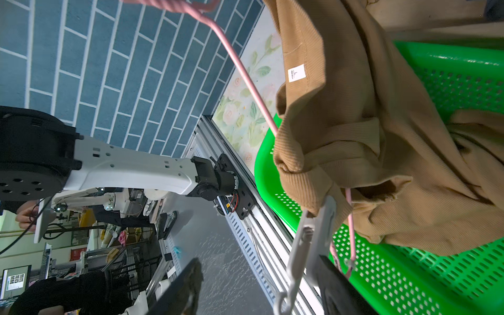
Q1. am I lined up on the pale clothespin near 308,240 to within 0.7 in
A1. Nope.

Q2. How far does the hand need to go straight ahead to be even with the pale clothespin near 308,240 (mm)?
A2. 13

